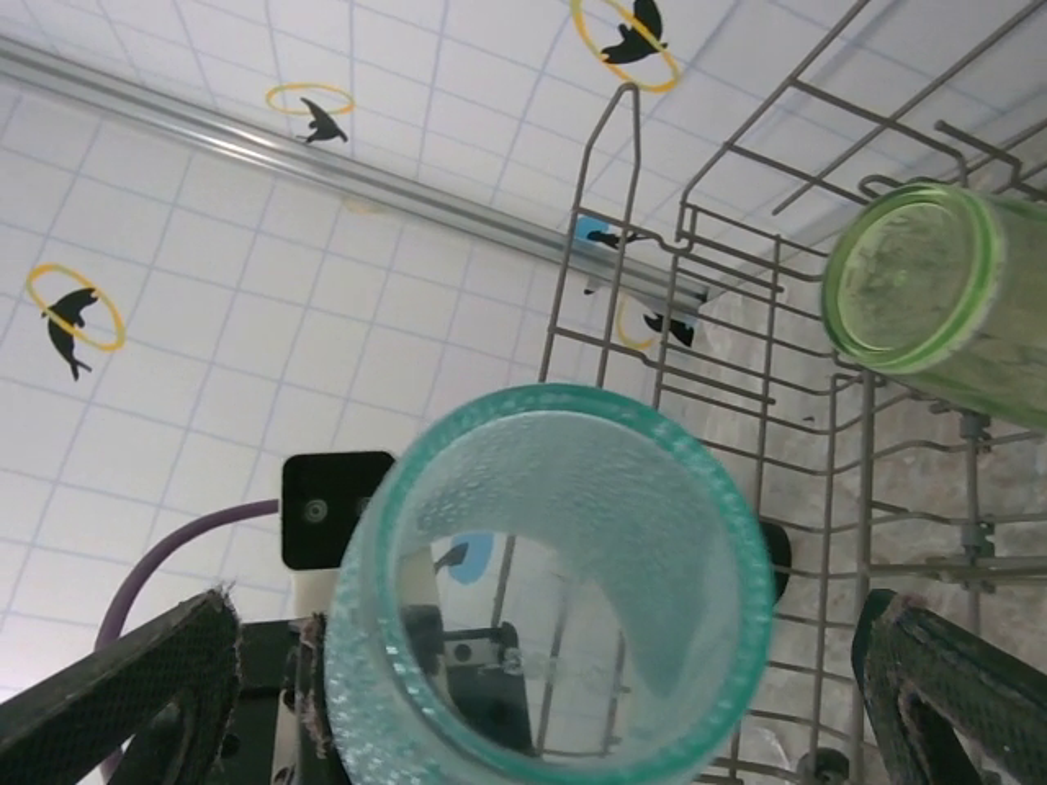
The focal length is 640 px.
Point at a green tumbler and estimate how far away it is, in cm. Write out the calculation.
Location: (943, 293)
Endpoints: (926, 393), (969, 190)
Apparent size = sqrt((969 - 926)^2 + (393 - 190)^2) = 208 px
Real size ≈ 6.6 cm
Distance = focal length * real size / apparent size = 640 * 6.6 / 208 = 20.3 cm
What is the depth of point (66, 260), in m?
0.67
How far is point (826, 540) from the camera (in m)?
0.42
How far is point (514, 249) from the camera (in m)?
0.78
